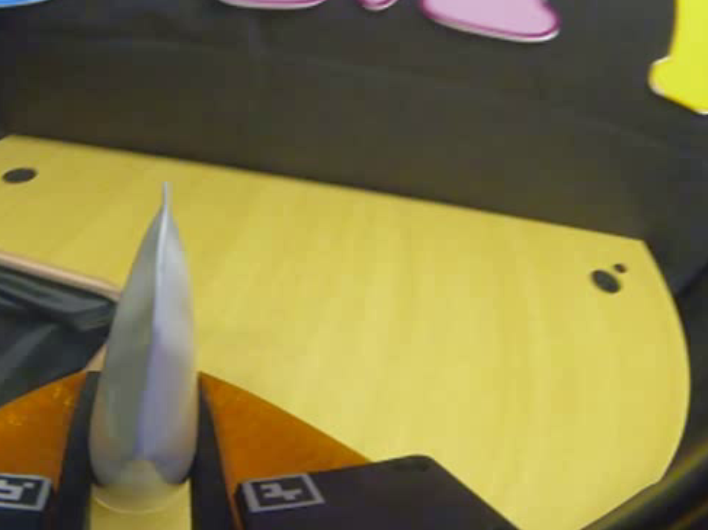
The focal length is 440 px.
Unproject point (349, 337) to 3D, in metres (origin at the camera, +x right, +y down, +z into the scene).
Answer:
(0.000, 0.078, 0.428)

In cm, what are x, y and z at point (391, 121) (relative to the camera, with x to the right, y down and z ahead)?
(6.3, -19.6, 53.3)

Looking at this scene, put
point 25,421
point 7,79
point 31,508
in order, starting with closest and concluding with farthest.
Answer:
point 31,508 < point 25,421 < point 7,79

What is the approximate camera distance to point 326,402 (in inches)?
14.23

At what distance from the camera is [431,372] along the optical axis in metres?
0.421

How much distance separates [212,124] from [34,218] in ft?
0.911

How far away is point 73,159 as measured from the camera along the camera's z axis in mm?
542

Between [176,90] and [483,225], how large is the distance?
49.6cm

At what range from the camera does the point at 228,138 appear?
56.2cm

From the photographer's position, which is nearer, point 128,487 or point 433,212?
point 128,487

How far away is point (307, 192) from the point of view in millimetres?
615

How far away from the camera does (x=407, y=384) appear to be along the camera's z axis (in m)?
0.402

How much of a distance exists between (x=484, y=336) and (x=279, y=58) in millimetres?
428

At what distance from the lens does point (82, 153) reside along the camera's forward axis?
0.557 metres

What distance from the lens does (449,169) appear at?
593 millimetres

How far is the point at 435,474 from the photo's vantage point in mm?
87

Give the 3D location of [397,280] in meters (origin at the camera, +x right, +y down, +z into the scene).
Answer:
(0.054, 0.021, 0.514)

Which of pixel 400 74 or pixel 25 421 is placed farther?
pixel 400 74

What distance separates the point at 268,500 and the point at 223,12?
506mm

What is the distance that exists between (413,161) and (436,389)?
336mm

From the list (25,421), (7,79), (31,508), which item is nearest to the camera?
(31,508)

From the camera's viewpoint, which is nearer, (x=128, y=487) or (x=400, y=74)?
(x=128, y=487)

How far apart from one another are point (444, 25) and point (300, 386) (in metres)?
0.446
